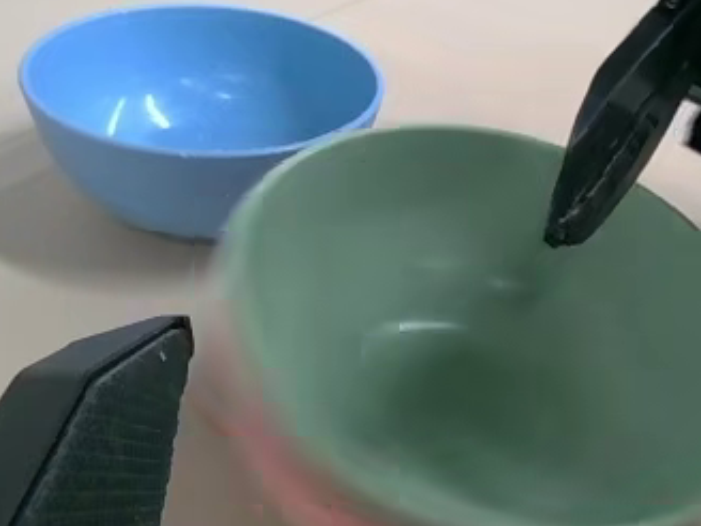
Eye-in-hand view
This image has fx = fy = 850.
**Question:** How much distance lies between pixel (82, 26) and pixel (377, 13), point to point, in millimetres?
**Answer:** Around 246 millimetres, point to point.

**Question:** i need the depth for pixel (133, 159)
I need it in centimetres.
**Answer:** 28.9 centimetres from the camera.

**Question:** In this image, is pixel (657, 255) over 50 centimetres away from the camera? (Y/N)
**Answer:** N.

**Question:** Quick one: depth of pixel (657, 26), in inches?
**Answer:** The camera is 7.6 inches from pixel (657, 26).

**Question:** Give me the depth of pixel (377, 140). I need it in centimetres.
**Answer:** 24.2 centimetres from the camera.

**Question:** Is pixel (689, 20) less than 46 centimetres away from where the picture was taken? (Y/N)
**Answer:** Y.

